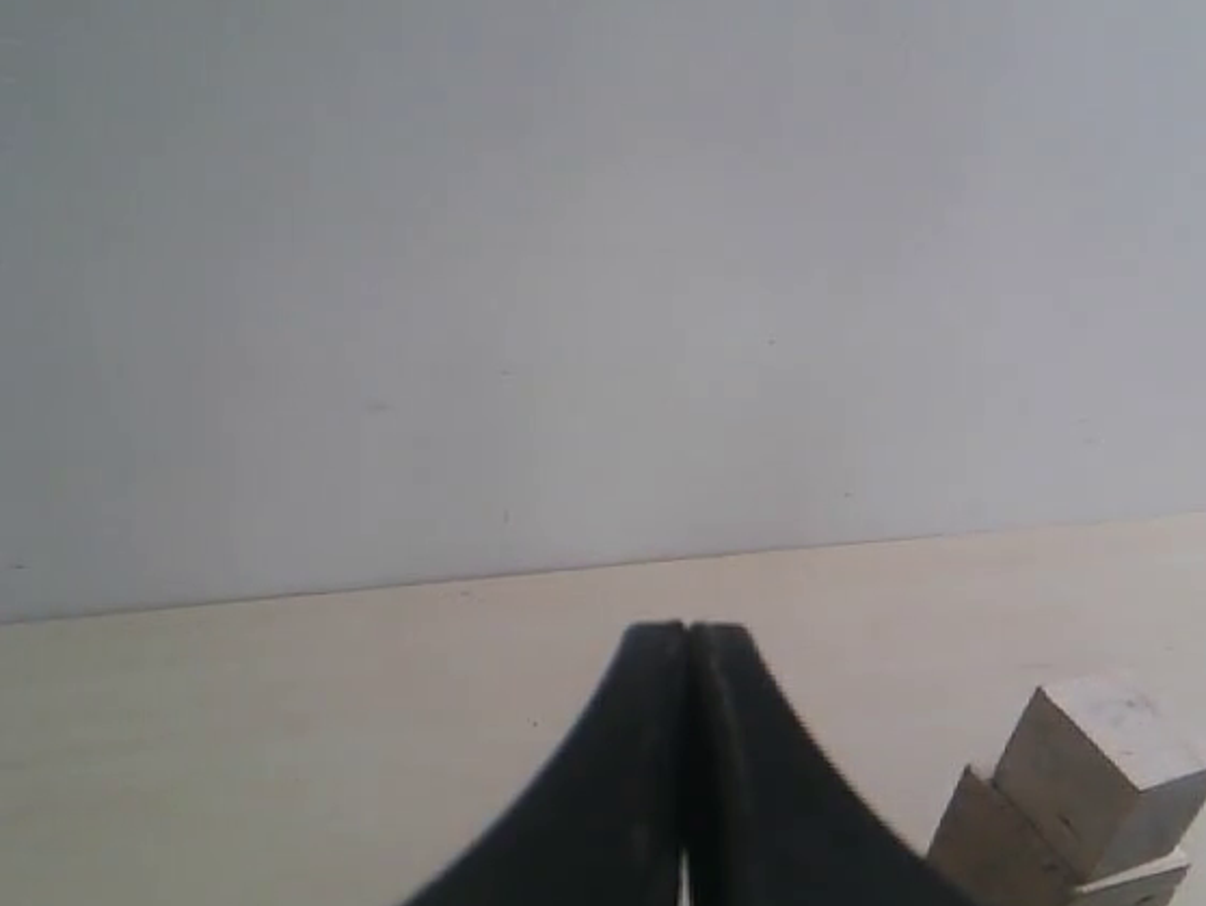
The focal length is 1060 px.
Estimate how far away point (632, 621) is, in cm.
67.5
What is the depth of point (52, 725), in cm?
52.0
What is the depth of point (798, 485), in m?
0.741
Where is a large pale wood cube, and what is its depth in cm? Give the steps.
Pixel: (1109, 781)
Edges: (1047, 839), (1155, 710)
Apparent span = sqrt((1155 - 1047)^2 + (839 - 710)^2) = 168 px
Actual span: about 4.7 cm
Depth = focal length * actual span / apparent span = 1060 * 4.7 / 168 = 29.7 cm
